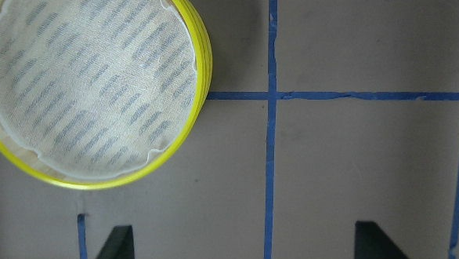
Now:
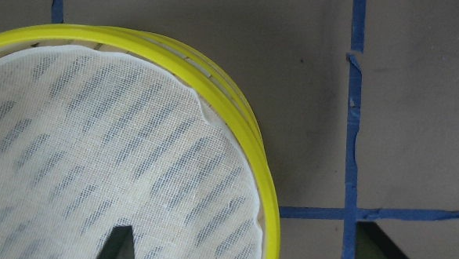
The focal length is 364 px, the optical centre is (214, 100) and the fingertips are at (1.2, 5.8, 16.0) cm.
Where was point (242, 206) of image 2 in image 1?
[188, 65]
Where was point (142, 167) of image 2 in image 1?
[126, 41]
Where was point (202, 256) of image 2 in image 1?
[165, 98]
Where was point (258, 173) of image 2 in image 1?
[193, 36]
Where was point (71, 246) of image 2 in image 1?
[83, 93]
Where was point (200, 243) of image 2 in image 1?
[164, 90]
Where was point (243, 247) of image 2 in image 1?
[191, 91]
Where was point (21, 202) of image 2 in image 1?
[51, 67]
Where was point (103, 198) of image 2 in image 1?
[103, 61]
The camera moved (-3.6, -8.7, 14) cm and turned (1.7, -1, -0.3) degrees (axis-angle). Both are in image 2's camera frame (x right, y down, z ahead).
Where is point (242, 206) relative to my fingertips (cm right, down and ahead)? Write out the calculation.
Same point in image 1: (188, 65)
Lens distortion: small
With the camera's turn undone = (188, 65) rotated by (-1.7, 1, 0.3) degrees = (195, 76)
Shift in y = 76 - 206 = -130 px
Pixels from centre = 76 - 100 = -24 px
Depth = (focal length · move down - pixels from centre · move ahead) / shift = (364 · (-8.7) - (-24) · 14) / (-130) = (-3166.8 - (-336)) / (-130) = -2830.8 / (-130) = 21.8 cm
Right of the camera = (x - centre x) · depth / focal length = (242 - 214) · 21.8 / 364 = 1.7 cm
Down from the camera = (y - centre y) · depth / focal length = (206 - 100) · 21.8 / 364 = 6.3 cm
From the fingertips = (right, down, depth) - fingertips = (1.7, 6.3, 21.8) - (1.2, 5.8, 16.0) = (0.5, 0.5, 5.8) cm
Would closing now pinch that exact spot? no
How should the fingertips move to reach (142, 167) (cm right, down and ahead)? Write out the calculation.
Same point in image 1: (126, 41)
Lens distortion: small
With the camera's turn undone = (126, 41) rotated by (-1.7, 1, 0.3) degrees = (133, 52)
Shift in y = 52 - 167 = -115 px
Pixels from centre = 52 - 100 = -48 px
Depth = (focal length · move down - pixels from centre · move ahead) / shift = (364 · (-8.7) - (-48) · 14) / (-115) = (-3166.8 - (-672)) / (-115) = -2494.8 / (-115) = 21.7 cm
Right of the camera = (x - centre x) · depth / focal length = (142 - 214) · 21.7 / 364 = -4.3 cm
Down from the camera = (y - centre y) · depth / focal length = (167 - 100) · 21.7 / 364 = 4.0 cm
From the fingertips = (right, down, depth) - fingertips = (-4.3, 4.0, 21.7) - (1.2, 5.8, 16.0) = (-5.5, -1.8, 5.7) cm
Would closing now pinch that exact spot? no
